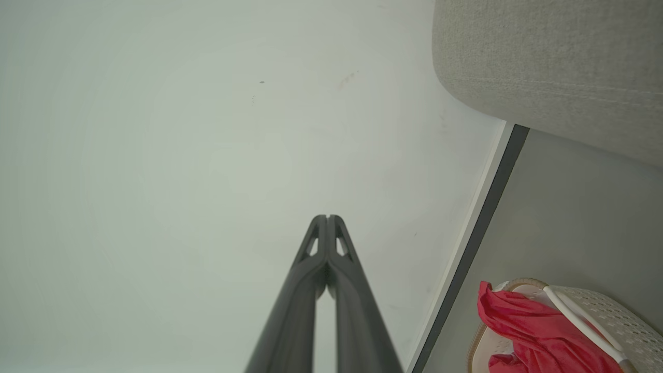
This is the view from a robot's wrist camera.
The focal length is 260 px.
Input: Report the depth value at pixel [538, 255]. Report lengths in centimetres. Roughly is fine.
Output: 53 centimetres.
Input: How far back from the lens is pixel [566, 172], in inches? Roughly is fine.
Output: 19 inches.
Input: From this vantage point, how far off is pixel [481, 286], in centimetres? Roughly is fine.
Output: 48 centimetres.
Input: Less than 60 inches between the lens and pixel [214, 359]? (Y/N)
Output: Y.
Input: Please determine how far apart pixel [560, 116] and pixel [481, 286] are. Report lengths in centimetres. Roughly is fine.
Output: 37 centimetres.
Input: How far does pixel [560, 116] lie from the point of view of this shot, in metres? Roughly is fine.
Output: 0.20 metres.
